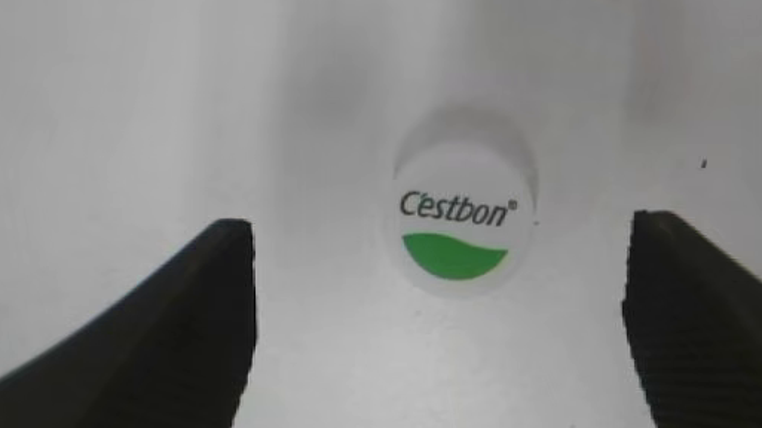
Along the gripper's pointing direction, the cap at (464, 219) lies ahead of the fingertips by 1.4 cm.
